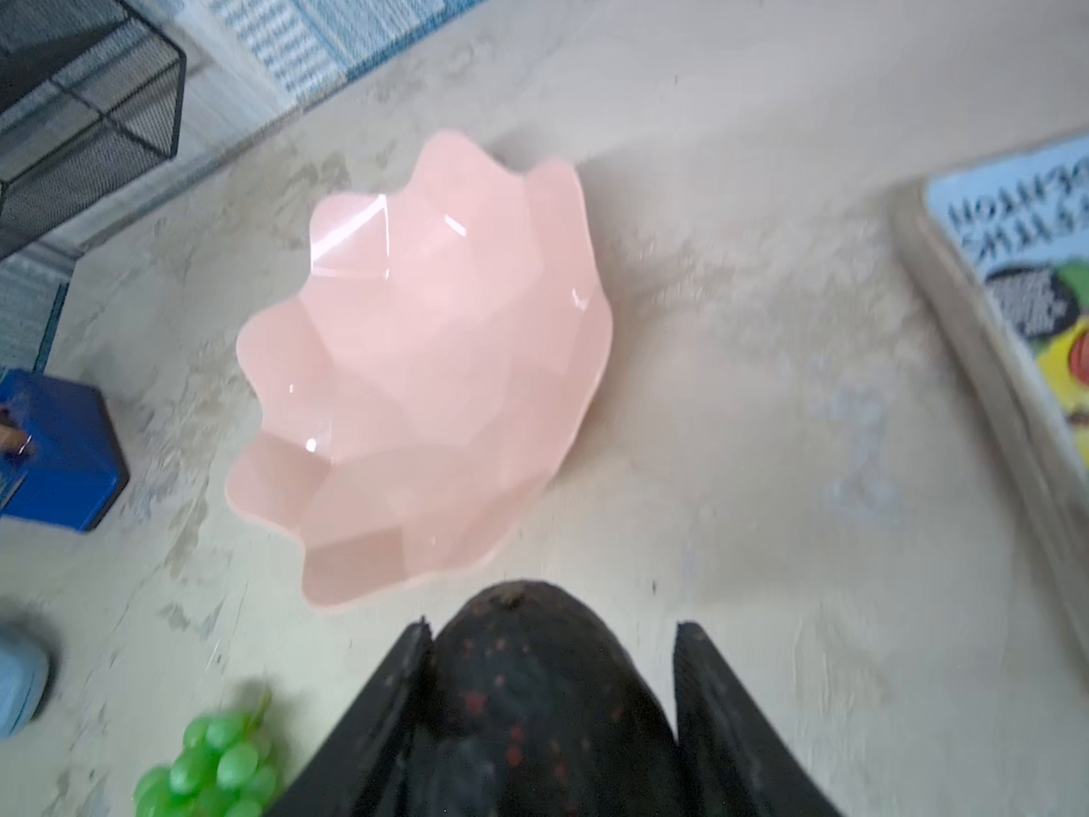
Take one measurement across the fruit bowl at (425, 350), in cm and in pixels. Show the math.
Actual span ≈ 24.1 cm
Edges: (303, 559), (541, 166)
Span in pixels = √((541 - 303)² + (559 - 166)²) = 459 px
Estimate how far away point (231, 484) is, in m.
0.278
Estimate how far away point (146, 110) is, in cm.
49.0
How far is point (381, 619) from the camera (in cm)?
29.0
